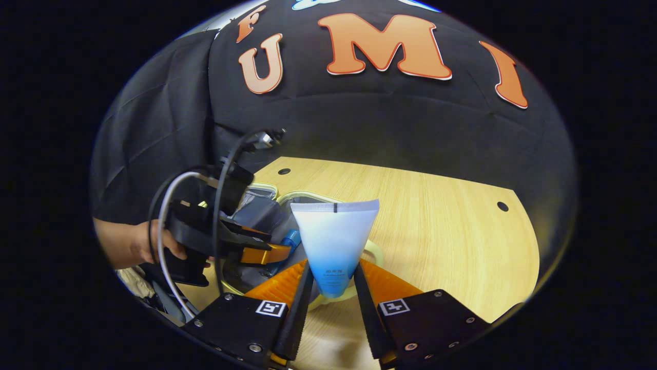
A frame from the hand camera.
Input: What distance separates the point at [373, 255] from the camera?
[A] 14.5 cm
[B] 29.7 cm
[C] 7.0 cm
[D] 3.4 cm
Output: [B] 29.7 cm
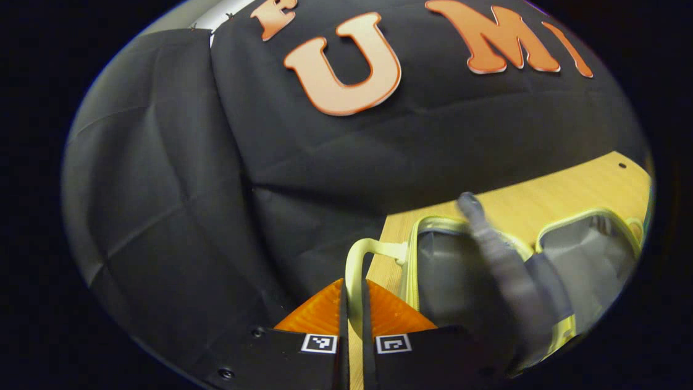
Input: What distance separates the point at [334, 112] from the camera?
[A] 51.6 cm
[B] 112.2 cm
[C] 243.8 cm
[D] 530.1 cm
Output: [A] 51.6 cm
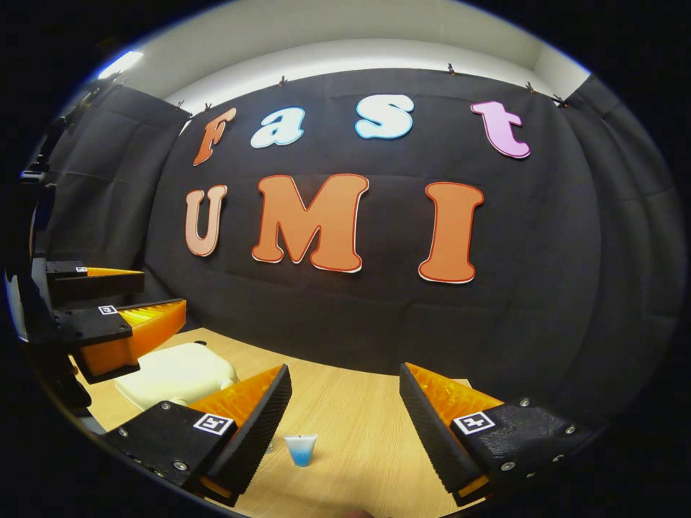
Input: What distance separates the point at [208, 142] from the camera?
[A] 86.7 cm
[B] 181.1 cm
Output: [A] 86.7 cm
